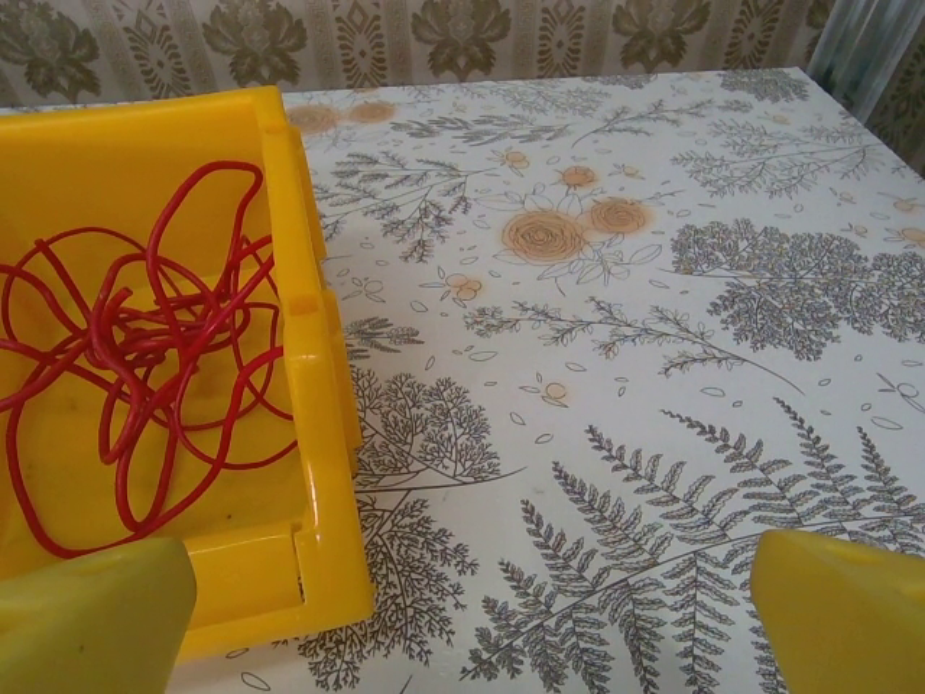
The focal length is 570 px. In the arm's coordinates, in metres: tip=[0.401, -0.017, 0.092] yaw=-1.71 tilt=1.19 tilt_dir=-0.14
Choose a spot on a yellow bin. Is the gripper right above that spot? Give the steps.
Yellow bin: at (312, 375)
Going straight down, the gripper lands at: (477, 678)
Offset right in the image ~ -0.034 m
Offset up in the image ~ 0.043 m
Image right, in the arm's axes = (cos(yaw), sin(yaw)) = (cos(-1.71), sin(-1.71)) = (-0.139, -0.990)
Image up, in the arm's axes = (-sin(yaw), cos(yaw)) = (0.990, -0.139)
Move = offset right * image right + offset up * image up = -0.034 * (-0.139, -0.990) + 0.043 * (0.990, -0.139) = (0.047, 0.028) m
Goal = tip + move = (0.401, -0.017) + (0.047, 0.028) = (0.448, 0.011) m
Distance to move = sqrt(0.047**2 + 0.028**2) = 0.055 m
Lined up (within 0.02 m)? 0.055 >= 0.02, so no
